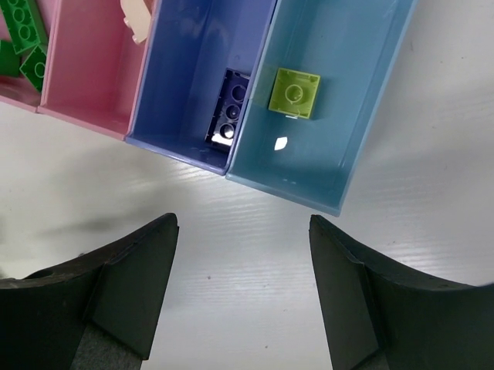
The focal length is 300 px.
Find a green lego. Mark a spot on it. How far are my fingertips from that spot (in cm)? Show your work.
Where the fingertips would meet: at (241, 221), depth ≈ 14.9 cm
Green lego: at (296, 88), depth ≈ 22.4 cm
Forward = object depth - fingertip depth = 22.4 - 14.9 = 7.5 cm
Right of the fingertips ≈ 3.7 cm
Down from the fingertips ≈ -8.9 cm
Total distance = sqrt(forward^2 + right^2 + down^2) = sqrt(7.5^2 + 3.7^2 + (-8.9)^2) = 12.2 cm
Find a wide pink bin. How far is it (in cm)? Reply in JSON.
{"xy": [95, 58], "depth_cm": 24.7}
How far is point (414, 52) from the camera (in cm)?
22.4
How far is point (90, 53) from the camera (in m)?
0.240
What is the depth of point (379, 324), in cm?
6.7
